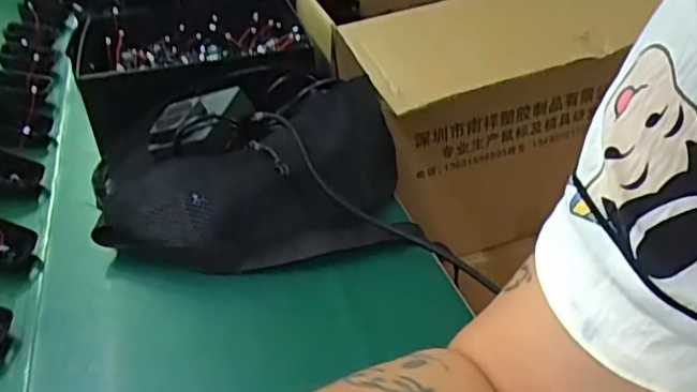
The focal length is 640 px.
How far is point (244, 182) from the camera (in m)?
0.513
